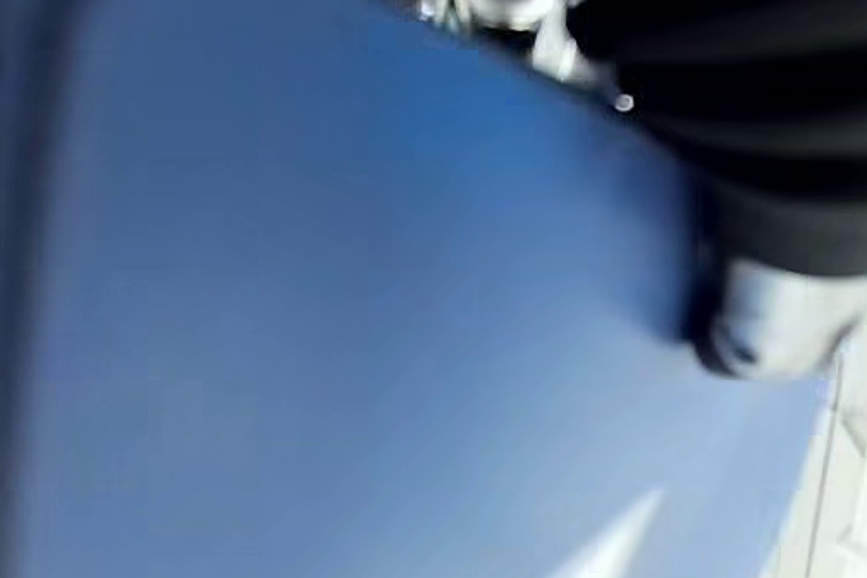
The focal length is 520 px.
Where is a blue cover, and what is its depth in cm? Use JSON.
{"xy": [362, 363], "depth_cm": 5.0}
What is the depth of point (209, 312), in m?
0.042
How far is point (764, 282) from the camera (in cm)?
6.1
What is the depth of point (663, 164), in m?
0.064
